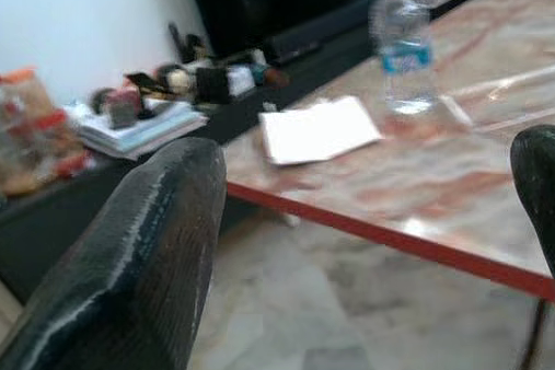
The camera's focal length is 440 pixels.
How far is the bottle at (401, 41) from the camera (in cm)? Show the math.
Physical size: about 5.8 cm
Edge pixels: (376, 43), (431, 39)
Apparent size = sqrt((431 - 376)^2 + (43 - 39)^2) = 55 px
Distance = focal length * physical size / apparent size = 440 * 5.8 / 55 = 46.4 cm
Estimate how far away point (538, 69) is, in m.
0.497
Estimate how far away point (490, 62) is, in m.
0.555
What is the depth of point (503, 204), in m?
0.314
